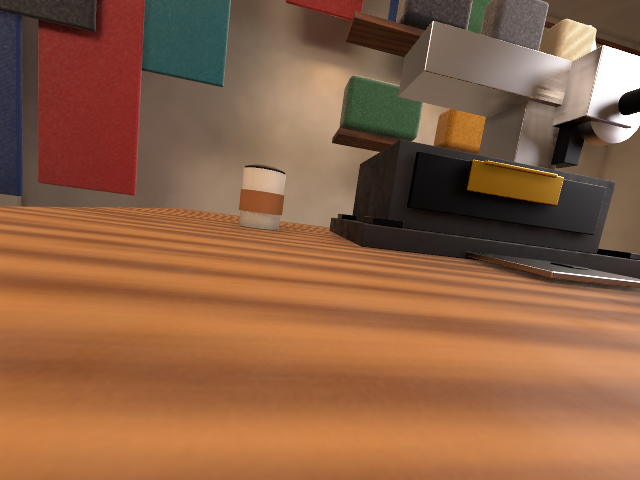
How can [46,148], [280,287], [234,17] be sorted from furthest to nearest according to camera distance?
[234,17] > [46,148] > [280,287]

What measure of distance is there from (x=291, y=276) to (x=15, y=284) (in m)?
0.111

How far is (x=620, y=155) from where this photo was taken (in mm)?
2453

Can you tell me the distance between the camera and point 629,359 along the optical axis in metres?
0.094

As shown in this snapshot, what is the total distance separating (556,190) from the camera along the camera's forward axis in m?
0.408

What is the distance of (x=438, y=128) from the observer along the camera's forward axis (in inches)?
67.00

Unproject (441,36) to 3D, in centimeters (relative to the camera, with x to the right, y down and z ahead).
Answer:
(23.3, -39.0, 45.1)

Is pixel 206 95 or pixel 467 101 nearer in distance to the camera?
pixel 467 101

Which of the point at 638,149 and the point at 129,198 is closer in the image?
the point at 129,198

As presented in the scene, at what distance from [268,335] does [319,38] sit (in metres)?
2.608

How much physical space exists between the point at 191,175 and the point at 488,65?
210.6 centimetres

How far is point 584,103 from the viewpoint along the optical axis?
0.467m

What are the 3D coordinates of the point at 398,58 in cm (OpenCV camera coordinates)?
(70.8, -163.8, 212.5)

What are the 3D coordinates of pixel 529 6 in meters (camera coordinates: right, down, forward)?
(1.387, -1.546, 1.559)

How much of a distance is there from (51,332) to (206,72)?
165.2 centimetres

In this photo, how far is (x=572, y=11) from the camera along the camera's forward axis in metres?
2.202

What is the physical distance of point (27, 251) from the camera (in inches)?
4.91

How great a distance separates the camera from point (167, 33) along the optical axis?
4.093ft

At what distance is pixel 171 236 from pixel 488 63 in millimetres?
642

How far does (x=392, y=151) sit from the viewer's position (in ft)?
1.313

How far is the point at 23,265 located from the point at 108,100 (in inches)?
65.48

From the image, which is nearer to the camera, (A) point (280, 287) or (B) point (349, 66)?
(A) point (280, 287)

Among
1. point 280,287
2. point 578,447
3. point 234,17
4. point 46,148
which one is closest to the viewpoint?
point 578,447
